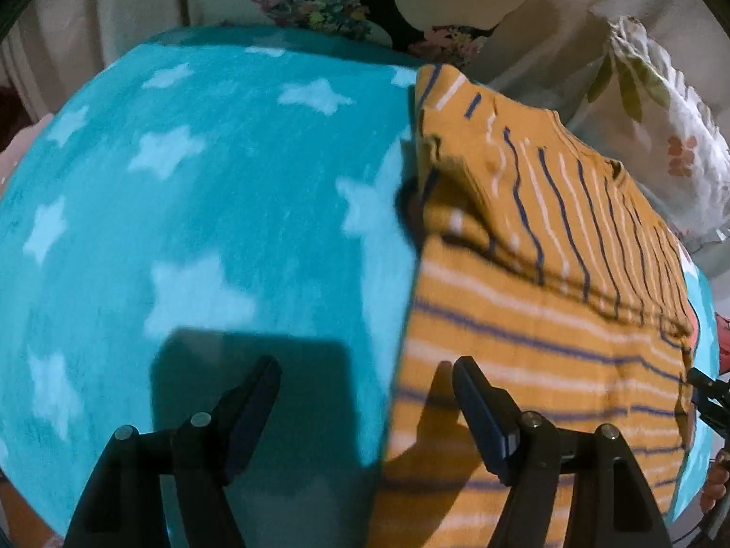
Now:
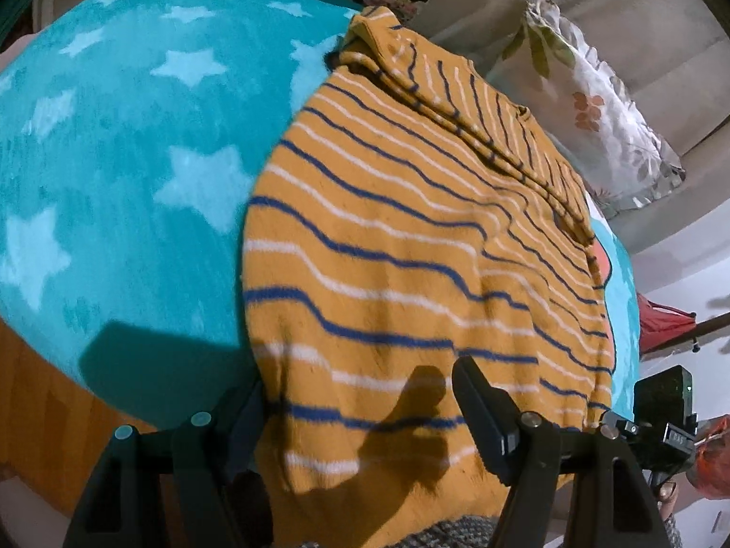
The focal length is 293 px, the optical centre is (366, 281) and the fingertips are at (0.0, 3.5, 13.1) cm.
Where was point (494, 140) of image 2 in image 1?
[618, 288]
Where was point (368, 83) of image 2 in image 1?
[474, 265]
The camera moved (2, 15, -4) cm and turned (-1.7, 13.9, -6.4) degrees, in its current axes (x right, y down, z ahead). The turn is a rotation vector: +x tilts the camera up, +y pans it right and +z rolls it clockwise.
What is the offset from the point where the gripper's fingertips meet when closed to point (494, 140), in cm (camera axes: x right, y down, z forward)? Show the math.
Same point in image 1: (618, 288)
Lens distortion: too large to triangulate
Estimated depth ≈ 23.6 cm
Right of the camera ≈ 12.1 cm
Down from the camera ≈ -13.4 cm
Offset = (right, down, depth) − fingertips = (12.1, -13.4, 23.6) − (0.0, 3.5, 13.1) = (12.1, -16.9, 10.5) cm
Between the fingers? no
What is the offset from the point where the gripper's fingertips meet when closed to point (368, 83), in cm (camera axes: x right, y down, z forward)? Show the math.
Same point in image 1: (474, 265)
Lens distortion: too large to triangulate
Estimated depth ≈ 19.4 cm
Right of the camera ≈ 0.1 cm
Down from the camera ≈ -15.7 cm
Offset = (right, down, depth) − fingertips = (0.1, -15.7, 19.4) − (0.0, 3.5, 13.1) = (0.1, -19.2, 6.3) cm
Between the fingers? no
